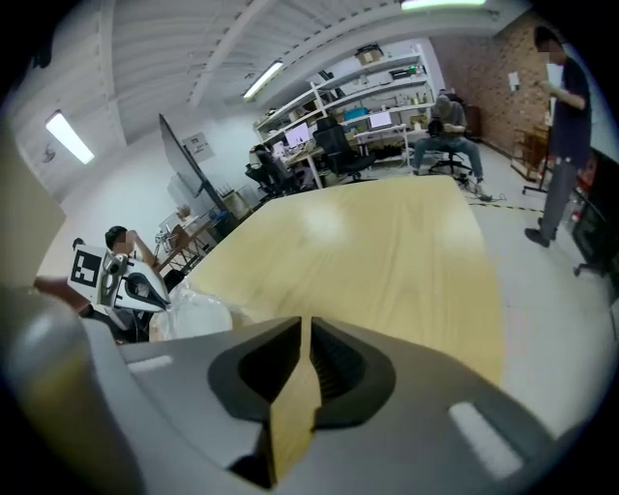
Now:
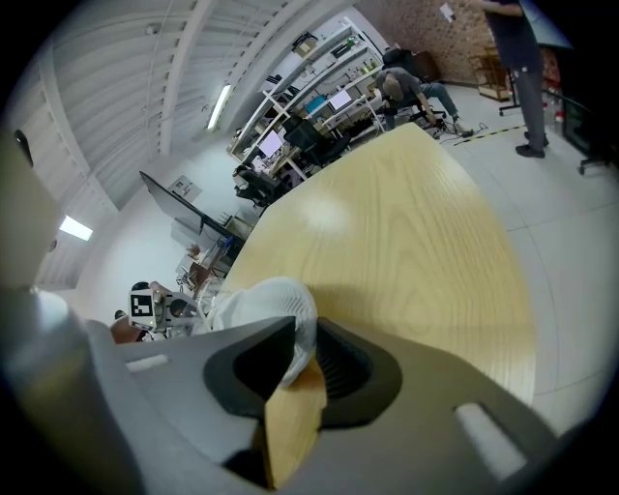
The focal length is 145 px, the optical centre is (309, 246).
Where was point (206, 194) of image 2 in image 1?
[217, 160]
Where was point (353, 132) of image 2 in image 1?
[379, 155]
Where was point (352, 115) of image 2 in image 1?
[385, 138]
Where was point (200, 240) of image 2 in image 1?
[194, 203]
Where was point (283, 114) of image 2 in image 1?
[321, 112]
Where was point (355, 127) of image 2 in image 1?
[383, 150]
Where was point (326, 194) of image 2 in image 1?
[338, 216]
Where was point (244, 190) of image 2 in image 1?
[254, 170]
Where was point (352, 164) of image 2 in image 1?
[376, 194]
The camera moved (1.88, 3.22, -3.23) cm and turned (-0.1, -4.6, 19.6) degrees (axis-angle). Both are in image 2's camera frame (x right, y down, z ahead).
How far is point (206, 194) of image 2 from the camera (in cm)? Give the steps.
Match in image 1: (217, 160)
Lens distortion: too large to triangulate
Depth ~ 271.1 cm
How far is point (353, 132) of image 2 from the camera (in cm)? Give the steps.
Match in image 1: (379, 155)
Lens distortion: too large to triangulate
Depth ~ 232.1 cm
